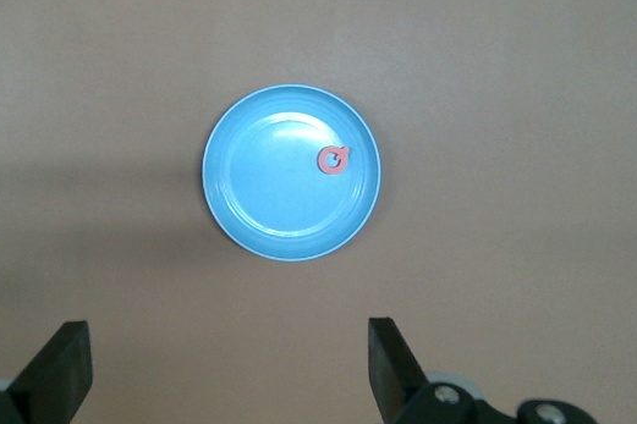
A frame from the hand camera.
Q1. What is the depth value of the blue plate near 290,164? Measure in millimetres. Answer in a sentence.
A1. It's roughly 542 mm from the lens.

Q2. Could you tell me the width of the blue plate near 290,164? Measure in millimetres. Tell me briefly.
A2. 196 mm wide.

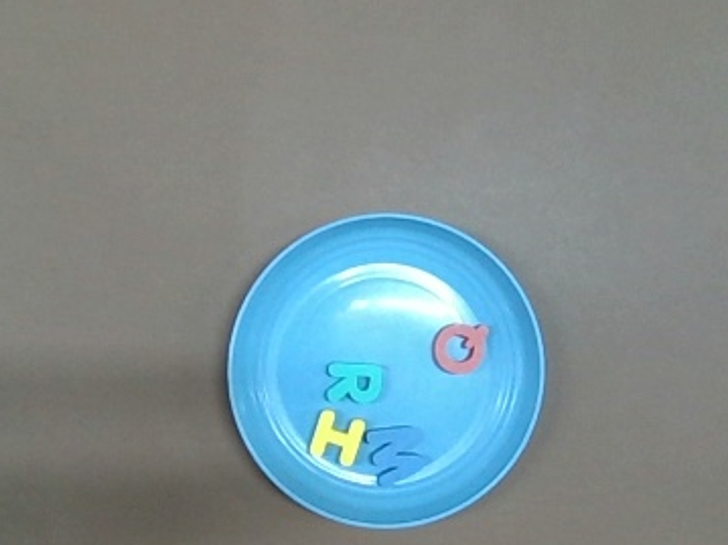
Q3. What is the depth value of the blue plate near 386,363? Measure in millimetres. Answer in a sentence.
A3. It's roughly 507 mm from the lens.

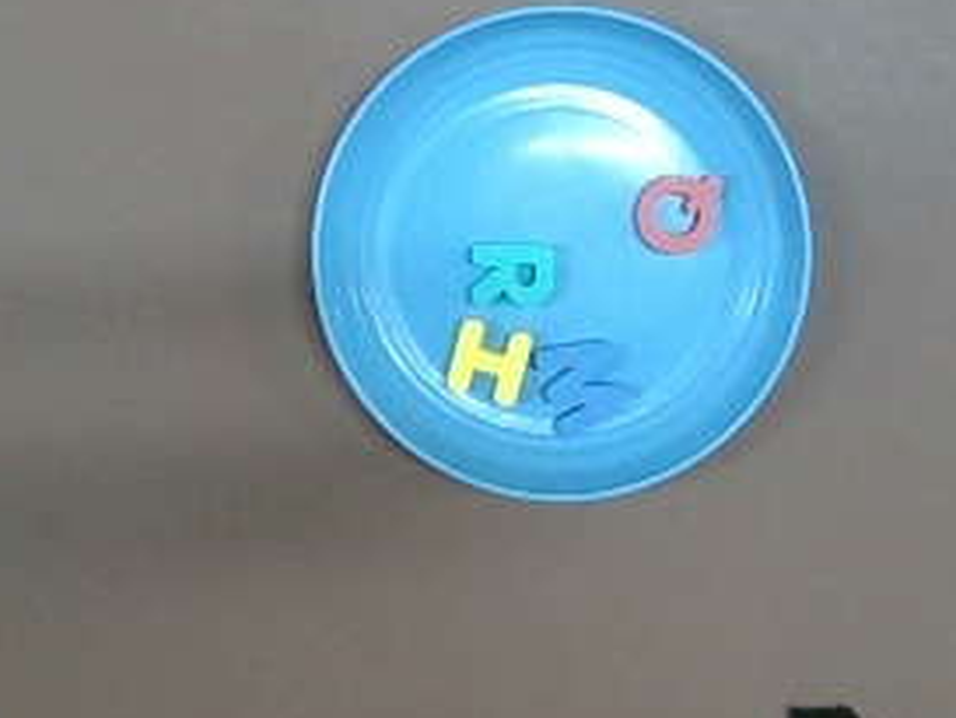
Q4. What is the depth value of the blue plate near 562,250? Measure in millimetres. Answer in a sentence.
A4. It's roughly 555 mm from the lens.

